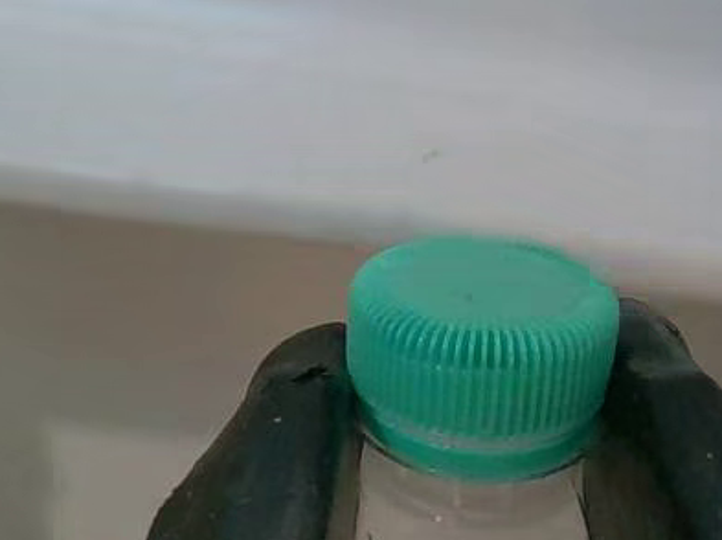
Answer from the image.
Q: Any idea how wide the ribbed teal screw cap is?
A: 1.1 inches
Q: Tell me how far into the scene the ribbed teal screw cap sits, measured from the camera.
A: 2.8 inches
